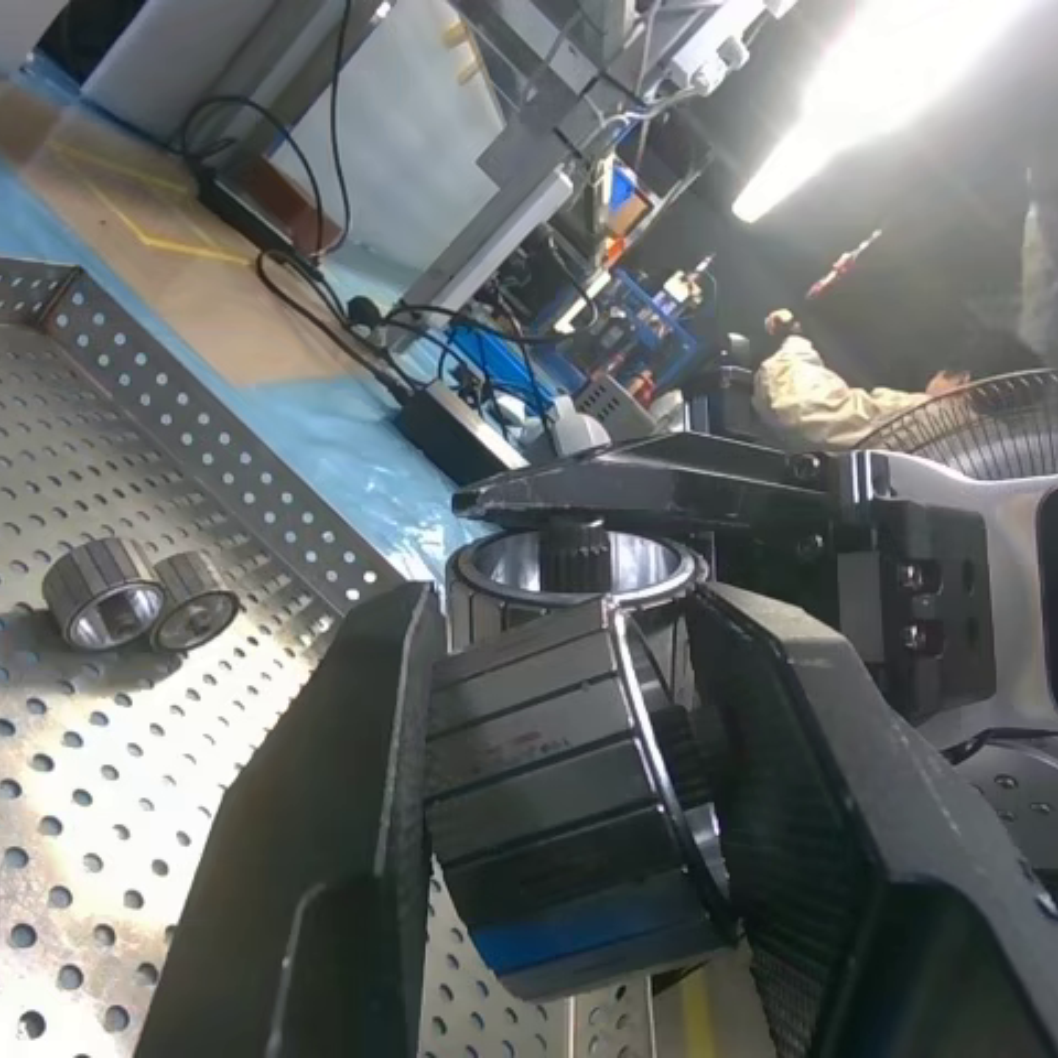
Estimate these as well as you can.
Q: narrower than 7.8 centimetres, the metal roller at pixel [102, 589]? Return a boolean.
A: true
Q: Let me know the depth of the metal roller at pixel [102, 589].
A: I'd say 26.6 centimetres.
